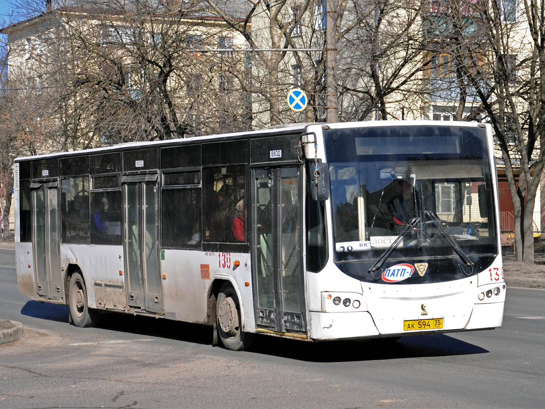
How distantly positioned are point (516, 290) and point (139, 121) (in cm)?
1252

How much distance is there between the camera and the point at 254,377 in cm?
905

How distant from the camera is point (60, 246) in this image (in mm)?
15538

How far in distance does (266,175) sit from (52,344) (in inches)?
170

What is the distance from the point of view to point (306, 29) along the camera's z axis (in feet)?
96.9

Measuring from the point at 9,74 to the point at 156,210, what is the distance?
121 ft

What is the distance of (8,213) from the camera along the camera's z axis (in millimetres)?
51870

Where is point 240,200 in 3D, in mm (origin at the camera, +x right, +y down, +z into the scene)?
(-423, -50, 11164)

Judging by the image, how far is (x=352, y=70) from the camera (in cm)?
2594

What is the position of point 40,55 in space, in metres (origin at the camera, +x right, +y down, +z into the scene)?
(-7.58, -4.85, 27.72)

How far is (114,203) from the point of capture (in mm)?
13921

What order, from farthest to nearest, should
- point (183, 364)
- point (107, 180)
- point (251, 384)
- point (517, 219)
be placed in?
point (517, 219) > point (107, 180) > point (183, 364) > point (251, 384)

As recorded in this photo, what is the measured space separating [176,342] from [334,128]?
4410 millimetres

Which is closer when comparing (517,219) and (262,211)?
(262,211)

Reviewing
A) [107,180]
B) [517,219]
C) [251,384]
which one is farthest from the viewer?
[517,219]

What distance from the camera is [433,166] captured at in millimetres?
10110

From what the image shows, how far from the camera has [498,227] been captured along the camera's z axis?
10.4 meters

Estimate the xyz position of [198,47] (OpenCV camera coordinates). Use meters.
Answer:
(-2.33, -4.97, 26.83)

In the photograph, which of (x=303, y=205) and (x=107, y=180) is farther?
(x=107, y=180)

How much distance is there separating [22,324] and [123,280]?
2151 millimetres

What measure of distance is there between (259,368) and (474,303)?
266 cm

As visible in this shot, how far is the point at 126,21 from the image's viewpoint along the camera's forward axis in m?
26.5
